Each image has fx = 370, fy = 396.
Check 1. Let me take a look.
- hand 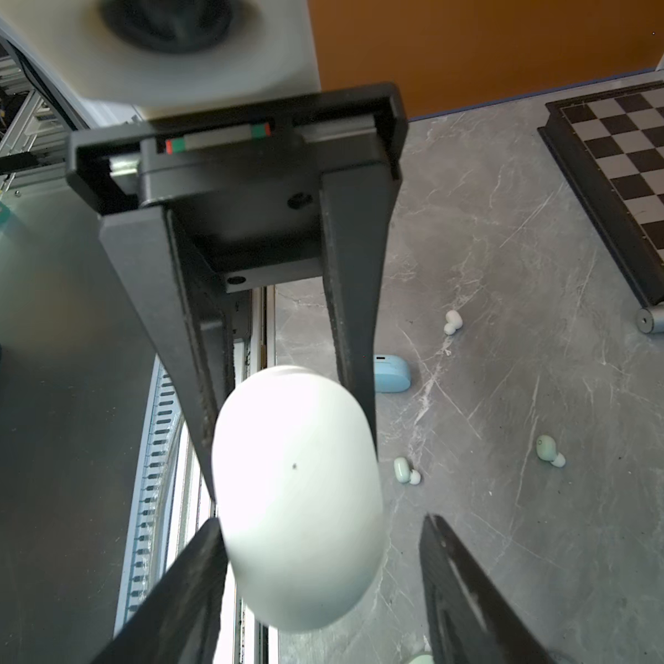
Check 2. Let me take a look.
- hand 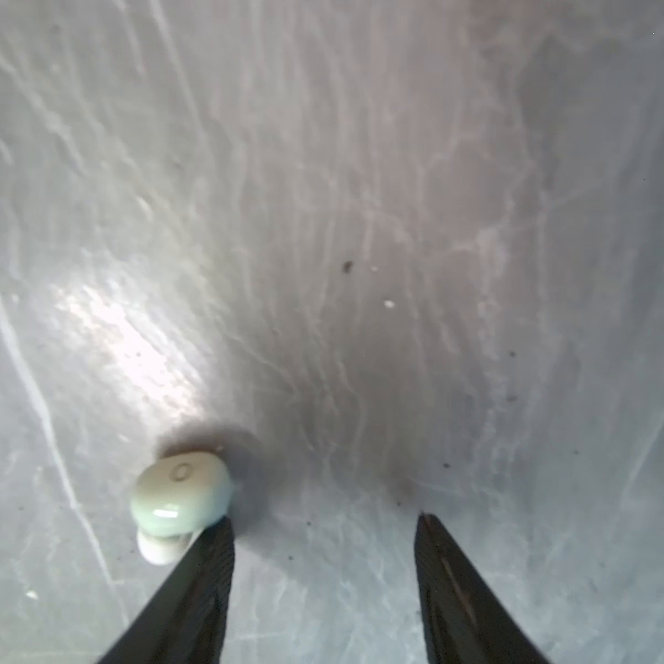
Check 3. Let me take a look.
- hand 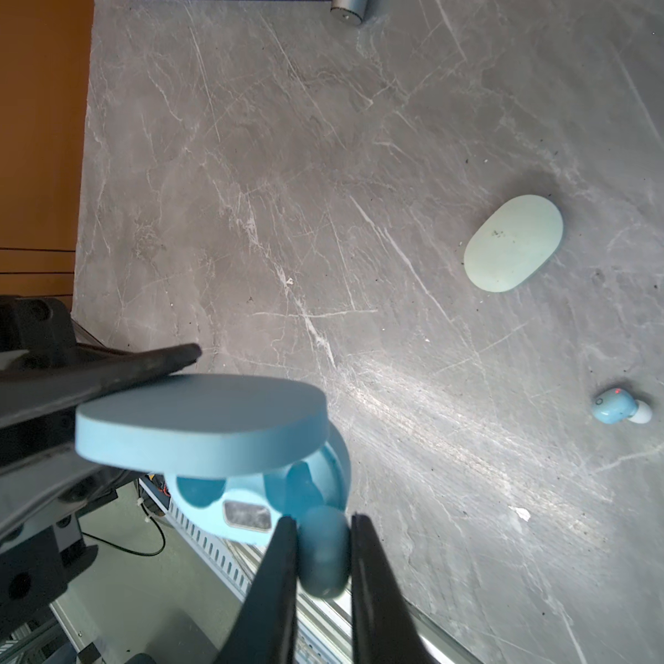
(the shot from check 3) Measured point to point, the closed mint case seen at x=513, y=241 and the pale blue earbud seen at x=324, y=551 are 200 millimeters apart.
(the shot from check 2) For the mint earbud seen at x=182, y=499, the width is 19 millimeters.
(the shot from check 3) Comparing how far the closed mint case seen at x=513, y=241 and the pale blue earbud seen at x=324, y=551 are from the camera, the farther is the closed mint case.
